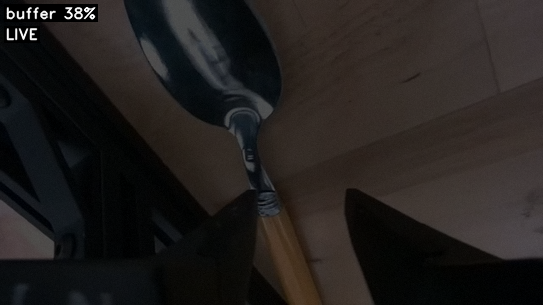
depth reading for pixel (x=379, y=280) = 3.0 inches
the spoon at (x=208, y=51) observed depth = 3.4 inches
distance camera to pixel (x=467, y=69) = 3.2 inches
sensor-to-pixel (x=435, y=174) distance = 4.1 inches
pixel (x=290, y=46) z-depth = 3.4 inches
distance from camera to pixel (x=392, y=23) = 3.1 inches
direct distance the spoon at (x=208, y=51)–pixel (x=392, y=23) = 2.2 inches
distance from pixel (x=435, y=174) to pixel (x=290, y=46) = 2.8 inches
